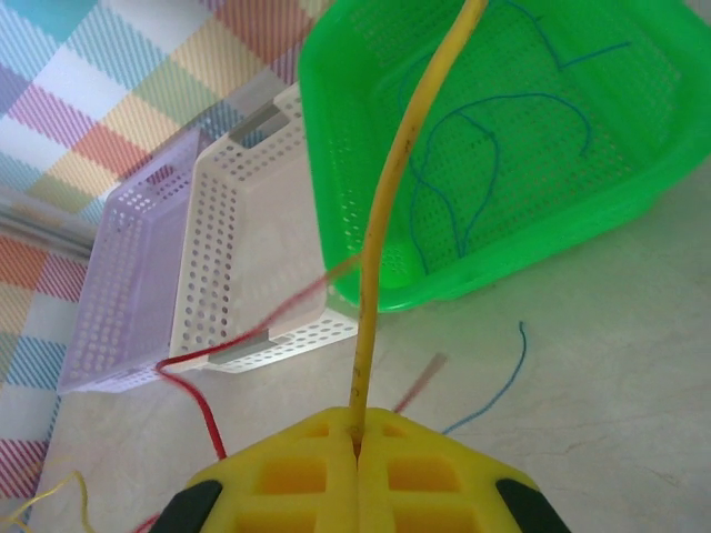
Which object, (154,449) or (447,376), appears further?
(154,449)

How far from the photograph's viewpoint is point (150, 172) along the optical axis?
27.07 inches

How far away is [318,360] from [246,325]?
4.88 inches

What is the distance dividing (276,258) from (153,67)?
0.301 m

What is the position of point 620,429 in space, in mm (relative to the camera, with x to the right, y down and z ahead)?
(167, 100, 267)

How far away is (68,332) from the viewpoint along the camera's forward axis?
849mm

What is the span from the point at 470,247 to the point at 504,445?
0.517 ft

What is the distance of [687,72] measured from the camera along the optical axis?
9.14 inches

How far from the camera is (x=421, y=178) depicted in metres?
0.431

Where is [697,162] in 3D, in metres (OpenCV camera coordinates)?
(0.171, -0.052, 0.213)

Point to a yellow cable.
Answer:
(377,222)

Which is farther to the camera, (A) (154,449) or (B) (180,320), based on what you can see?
(A) (154,449)

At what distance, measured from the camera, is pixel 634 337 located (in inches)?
11.04

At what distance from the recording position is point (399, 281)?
0.371 m

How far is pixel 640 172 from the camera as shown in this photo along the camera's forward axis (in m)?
0.224

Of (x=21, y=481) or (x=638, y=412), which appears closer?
(x=638, y=412)

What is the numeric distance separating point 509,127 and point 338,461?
0.387 m

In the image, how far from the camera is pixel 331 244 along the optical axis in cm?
34.2
